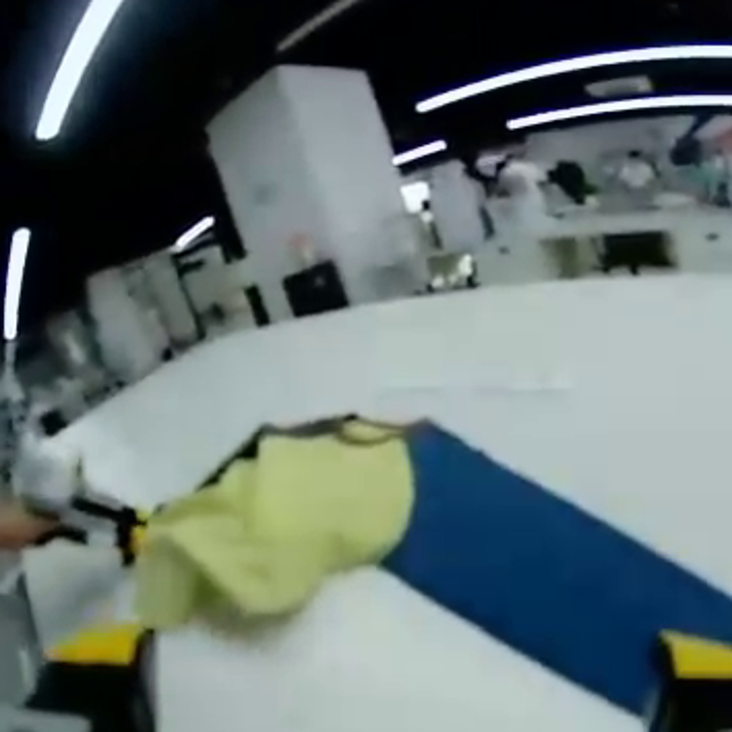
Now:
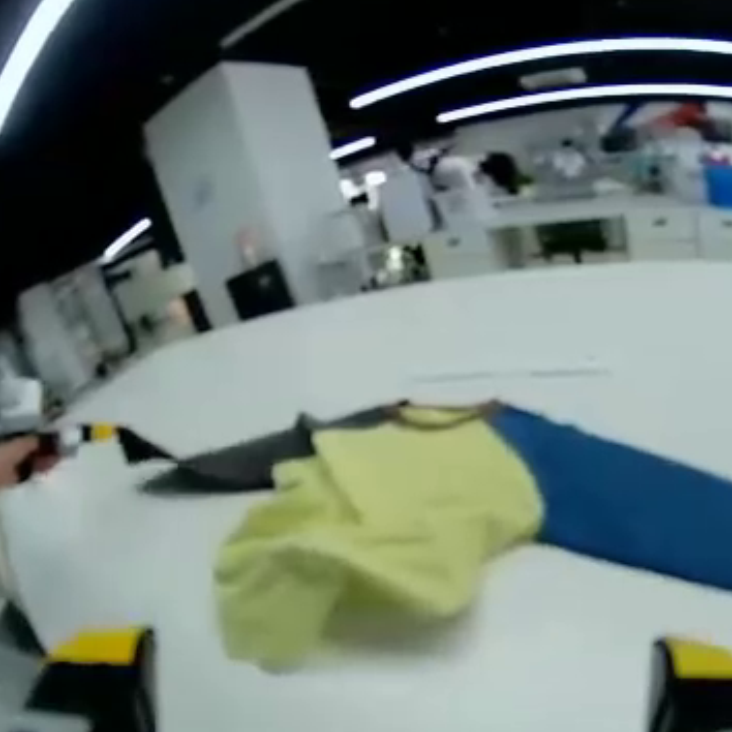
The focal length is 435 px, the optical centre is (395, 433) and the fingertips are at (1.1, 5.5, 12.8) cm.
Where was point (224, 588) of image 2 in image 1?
[129, 568]
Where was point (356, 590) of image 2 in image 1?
[202, 581]
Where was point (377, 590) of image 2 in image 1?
[213, 582]
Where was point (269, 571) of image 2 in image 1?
[154, 555]
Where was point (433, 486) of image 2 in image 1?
[319, 499]
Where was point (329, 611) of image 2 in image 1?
[189, 598]
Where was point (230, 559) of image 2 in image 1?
[135, 542]
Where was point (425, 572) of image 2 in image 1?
[252, 572]
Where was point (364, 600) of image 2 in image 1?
[215, 589]
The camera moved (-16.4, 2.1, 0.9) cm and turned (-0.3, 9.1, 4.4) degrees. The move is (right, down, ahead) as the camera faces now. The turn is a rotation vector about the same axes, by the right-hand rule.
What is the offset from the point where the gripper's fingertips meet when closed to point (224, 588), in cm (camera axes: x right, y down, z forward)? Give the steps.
Same point in image 1: (129, 568)
Lens distortion: too large to triangulate
Estimated depth ≈ 31.7 cm
Right of the camera ≈ -13.8 cm
Down from the camera ≈ 12.6 cm
From the fingertips = (right, down, depth) - fingertips = (-13.8, 12.6, 31.7) - (1.1, 5.5, 12.8) = (-14.9, 7.1, 18.9) cm
Would closing now pinch that exact spot? no
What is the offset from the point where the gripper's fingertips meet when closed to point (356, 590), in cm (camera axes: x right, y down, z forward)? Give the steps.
Same point in image 1: (202, 581)
Lens distortion: too large to triangulate
Estimated depth ≈ 27.9 cm
Right of the camera ≈ -2.6 cm
Down from the camera ≈ 10.6 cm
From the fingertips = (right, down, depth) - fingertips = (-2.6, 10.6, 27.9) - (1.1, 5.5, 12.8) = (-3.7, 5.1, 15.1) cm
Would closing now pinch that exact spot? no
